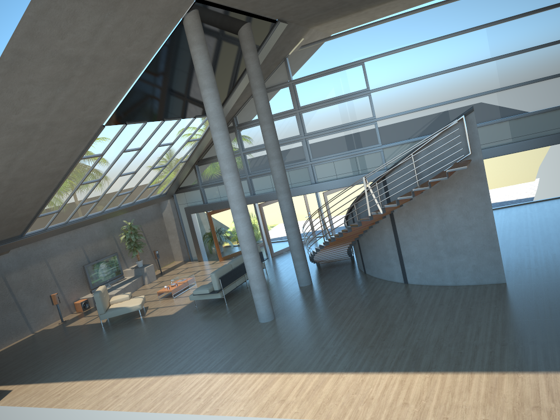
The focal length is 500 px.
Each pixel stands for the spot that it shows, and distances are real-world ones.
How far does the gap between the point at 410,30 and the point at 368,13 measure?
1.50 metres

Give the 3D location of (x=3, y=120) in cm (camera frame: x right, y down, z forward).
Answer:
(-520, -168, 933)

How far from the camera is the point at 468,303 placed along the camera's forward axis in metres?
9.52

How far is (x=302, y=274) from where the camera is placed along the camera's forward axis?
13.2m

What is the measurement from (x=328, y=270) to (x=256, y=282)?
146 inches

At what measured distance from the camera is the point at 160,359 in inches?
414

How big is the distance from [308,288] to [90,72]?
727cm

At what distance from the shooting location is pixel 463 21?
14.3 meters

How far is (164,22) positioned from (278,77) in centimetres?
685

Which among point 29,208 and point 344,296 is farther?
point 29,208

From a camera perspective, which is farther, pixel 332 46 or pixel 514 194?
pixel 514 194

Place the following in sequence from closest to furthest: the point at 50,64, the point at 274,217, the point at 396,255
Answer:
the point at 50,64, the point at 396,255, the point at 274,217

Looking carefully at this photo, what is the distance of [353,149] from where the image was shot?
52.6 feet

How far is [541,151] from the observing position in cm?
2812

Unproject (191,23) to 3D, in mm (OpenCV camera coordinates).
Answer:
(-1846, -3898, 10365)

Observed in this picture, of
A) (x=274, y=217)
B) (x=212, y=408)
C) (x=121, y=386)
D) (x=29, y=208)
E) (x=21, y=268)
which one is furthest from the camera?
(x=274, y=217)

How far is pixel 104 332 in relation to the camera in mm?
13469

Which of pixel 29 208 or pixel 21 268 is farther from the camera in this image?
pixel 21 268

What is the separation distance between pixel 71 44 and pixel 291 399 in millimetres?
7122

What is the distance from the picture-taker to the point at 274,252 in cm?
1775

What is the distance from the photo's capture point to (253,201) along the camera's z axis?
17.8 m

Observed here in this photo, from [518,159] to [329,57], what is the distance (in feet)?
53.8

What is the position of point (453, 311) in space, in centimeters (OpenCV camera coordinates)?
(327, 192, 931)
